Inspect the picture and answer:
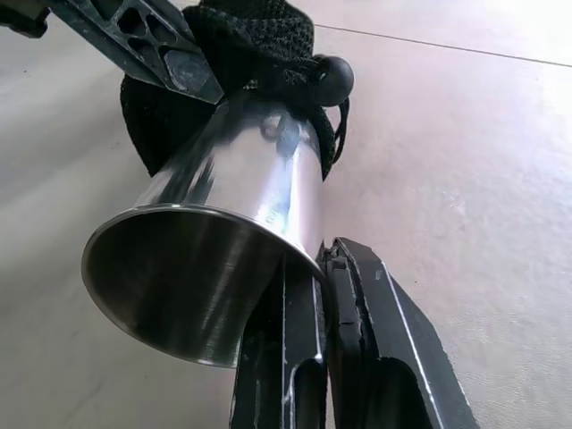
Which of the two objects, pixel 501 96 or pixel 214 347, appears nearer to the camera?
pixel 214 347

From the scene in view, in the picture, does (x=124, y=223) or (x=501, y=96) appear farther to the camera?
(x=501, y=96)

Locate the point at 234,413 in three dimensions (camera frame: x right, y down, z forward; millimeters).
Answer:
(-7, 31, 55)

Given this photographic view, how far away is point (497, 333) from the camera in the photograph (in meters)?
0.11

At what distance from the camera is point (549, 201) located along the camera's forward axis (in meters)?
0.14

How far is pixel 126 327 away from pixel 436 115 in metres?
0.17

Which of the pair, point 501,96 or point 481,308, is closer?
point 481,308

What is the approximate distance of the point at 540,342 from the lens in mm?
104

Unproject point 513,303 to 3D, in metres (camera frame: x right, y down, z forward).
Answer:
(0.075, 0.029, 0.113)

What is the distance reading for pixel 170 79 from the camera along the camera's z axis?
116 millimetres

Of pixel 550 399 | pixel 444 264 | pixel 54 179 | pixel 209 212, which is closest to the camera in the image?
pixel 209 212

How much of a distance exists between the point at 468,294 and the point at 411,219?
0.04m

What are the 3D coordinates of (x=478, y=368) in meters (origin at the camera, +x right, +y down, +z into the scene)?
(0.056, 0.044, 0.100)

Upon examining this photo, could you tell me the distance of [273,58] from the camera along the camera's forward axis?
12.1 centimetres

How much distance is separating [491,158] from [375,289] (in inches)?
4.91

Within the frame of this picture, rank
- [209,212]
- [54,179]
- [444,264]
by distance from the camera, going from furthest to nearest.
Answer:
1. [54,179]
2. [444,264]
3. [209,212]

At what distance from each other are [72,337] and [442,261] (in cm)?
12.9

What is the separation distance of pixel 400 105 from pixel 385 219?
0.268 ft

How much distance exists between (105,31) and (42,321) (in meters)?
0.10

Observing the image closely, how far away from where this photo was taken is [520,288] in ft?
0.38

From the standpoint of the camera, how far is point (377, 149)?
16.5 cm

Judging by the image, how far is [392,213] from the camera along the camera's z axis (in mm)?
140

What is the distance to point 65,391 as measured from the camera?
104 mm
